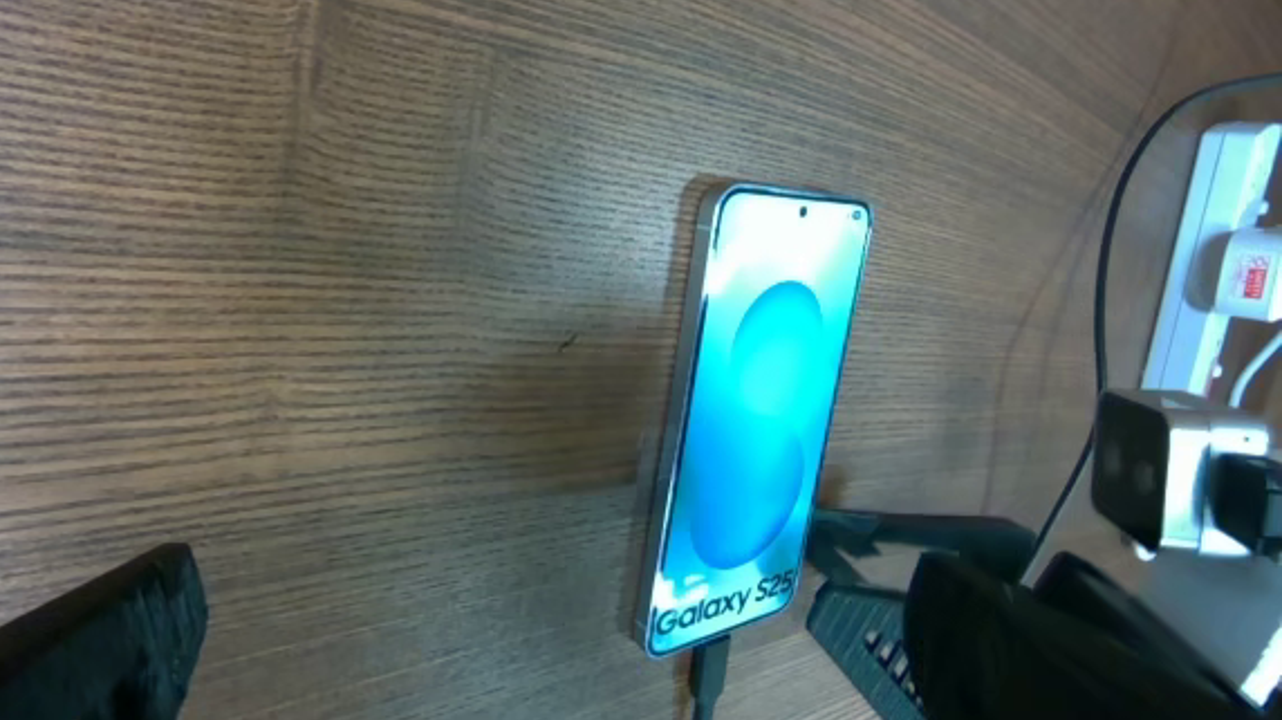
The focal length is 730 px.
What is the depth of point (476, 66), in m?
0.151
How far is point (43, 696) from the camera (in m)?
0.067
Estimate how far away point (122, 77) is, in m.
0.116
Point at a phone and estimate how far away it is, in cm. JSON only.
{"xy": [781, 238], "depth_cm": 20.7}
